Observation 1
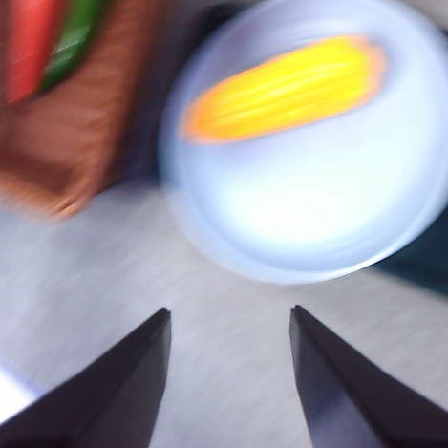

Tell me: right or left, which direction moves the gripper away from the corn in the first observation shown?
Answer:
left
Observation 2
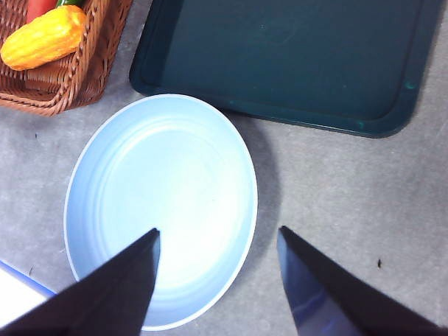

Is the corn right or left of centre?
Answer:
left
